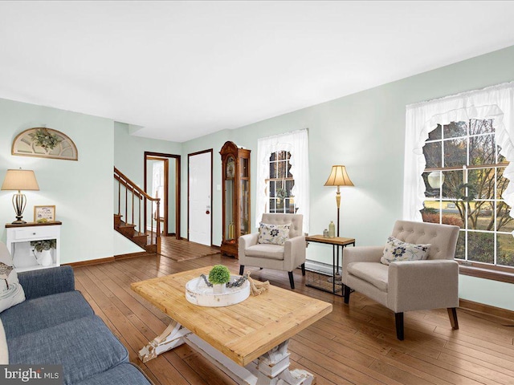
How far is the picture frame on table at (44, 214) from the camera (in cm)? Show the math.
Edge pixels: (33, 213), (55, 213)
Actual size ≈ 33.4 cm
Size in the image = 55 − 33 = 22 px
Focal length ≈ 270 px
Depth = focal length × actual size ÷ size in the image = 270 × 33.4 ÷ 22 = 409.9 cm
